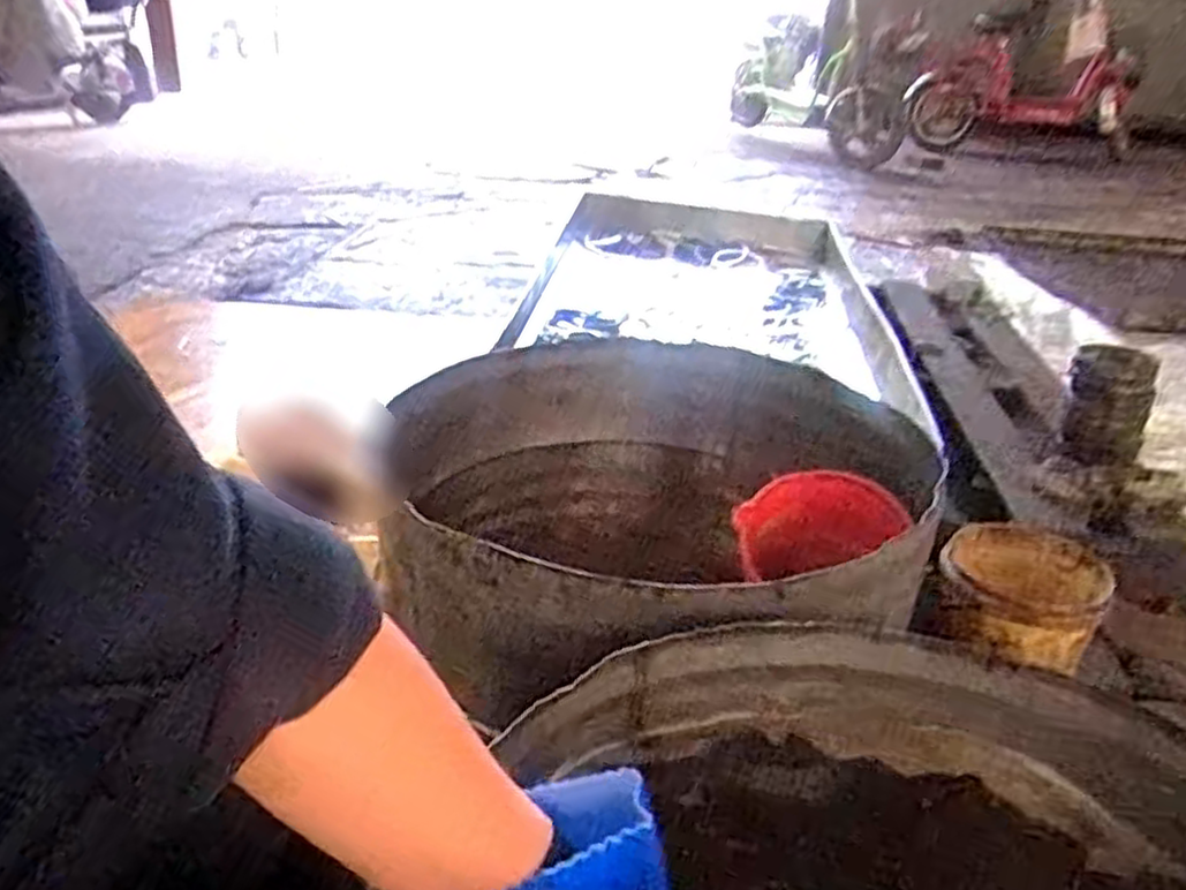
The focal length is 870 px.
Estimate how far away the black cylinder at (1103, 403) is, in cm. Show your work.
Endpoints: (1109, 344), (1109, 464)
Real size: about 19.2 cm
Size in the image = 464 - 344 = 120 px
Distance from the camera = focal length * real size / size in the image = 870 * 19.2 / 120 = 139.2 cm
